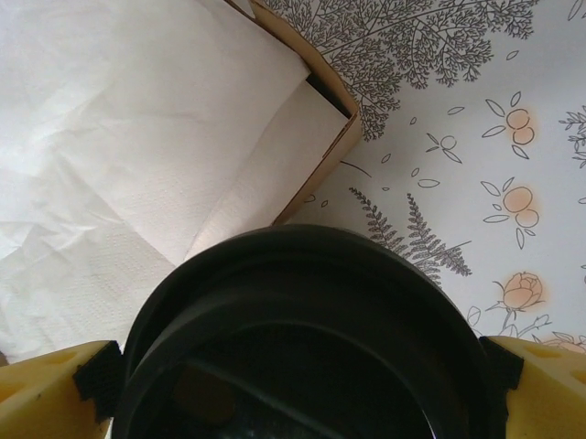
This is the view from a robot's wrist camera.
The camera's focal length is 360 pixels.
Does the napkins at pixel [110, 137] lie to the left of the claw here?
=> Yes
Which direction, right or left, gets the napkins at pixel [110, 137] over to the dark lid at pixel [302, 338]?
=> Right
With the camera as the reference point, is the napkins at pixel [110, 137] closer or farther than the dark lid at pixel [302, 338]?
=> Farther
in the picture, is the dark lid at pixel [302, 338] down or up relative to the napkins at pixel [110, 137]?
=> Down
